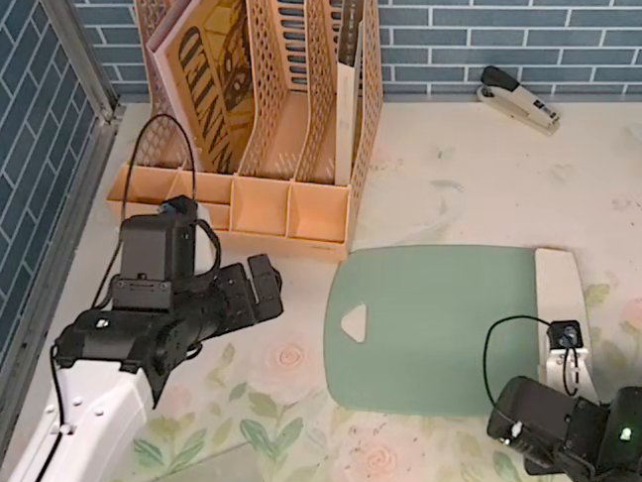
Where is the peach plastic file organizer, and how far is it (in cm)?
(282, 190), 99.8 cm
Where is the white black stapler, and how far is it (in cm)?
(497, 88), 119.7 cm
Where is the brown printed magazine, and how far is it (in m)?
(202, 52), 0.954 m
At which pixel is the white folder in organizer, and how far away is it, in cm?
(345, 70), 85.2 cm
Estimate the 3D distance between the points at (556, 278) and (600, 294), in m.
0.084
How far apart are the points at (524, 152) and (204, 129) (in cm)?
49.1
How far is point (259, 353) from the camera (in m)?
0.946
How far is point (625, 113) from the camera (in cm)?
124.5
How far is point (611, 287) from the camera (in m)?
1.012
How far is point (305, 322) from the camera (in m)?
0.977
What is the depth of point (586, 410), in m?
0.626
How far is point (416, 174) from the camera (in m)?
1.128
